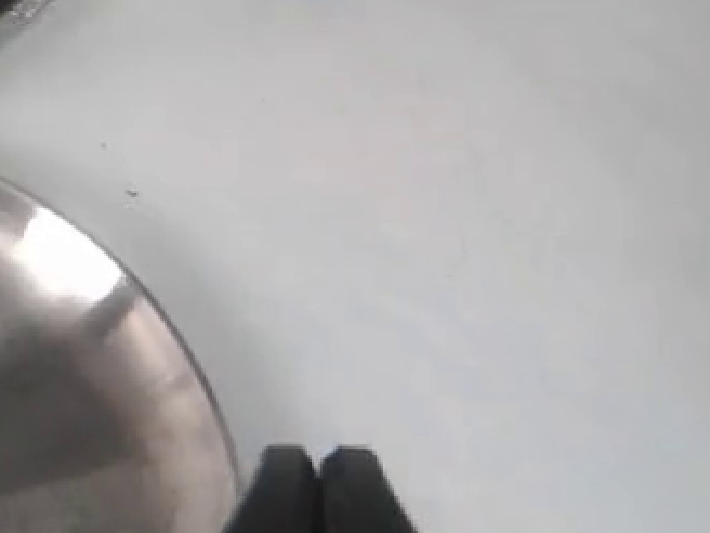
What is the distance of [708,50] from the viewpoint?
2.101ft

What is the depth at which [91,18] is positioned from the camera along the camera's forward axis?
1.440 feet

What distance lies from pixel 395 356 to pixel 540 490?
69 mm

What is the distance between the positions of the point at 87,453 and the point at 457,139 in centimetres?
24.4

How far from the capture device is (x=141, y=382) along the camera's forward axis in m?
0.33

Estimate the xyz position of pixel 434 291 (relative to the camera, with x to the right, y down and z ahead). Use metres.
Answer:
(0.031, 0.010, 0.422)

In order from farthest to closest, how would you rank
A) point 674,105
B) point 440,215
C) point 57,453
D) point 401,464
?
point 674,105
point 440,215
point 401,464
point 57,453

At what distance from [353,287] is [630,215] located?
0.17 m

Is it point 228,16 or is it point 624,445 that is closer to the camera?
point 624,445

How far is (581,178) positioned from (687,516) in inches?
6.72

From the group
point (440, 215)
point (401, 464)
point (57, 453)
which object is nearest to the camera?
point (57, 453)

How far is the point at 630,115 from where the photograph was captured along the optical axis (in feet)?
1.84

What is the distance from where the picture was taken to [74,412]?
31.9cm

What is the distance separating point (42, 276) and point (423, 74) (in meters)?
0.24

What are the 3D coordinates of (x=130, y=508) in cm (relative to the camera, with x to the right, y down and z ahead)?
(-6.5, 7.0, 30.8)

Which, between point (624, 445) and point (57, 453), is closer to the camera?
point (57, 453)

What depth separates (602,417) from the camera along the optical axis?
16.38 inches

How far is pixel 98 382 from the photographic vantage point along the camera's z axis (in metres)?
0.33

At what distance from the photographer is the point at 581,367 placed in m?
0.43

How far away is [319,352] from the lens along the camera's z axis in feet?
1.24

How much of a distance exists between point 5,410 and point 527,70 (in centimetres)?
33.5

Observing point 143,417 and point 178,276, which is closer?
point 143,417

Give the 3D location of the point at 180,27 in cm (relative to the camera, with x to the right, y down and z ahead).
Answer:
(-7.6, -10.4, 45.9)
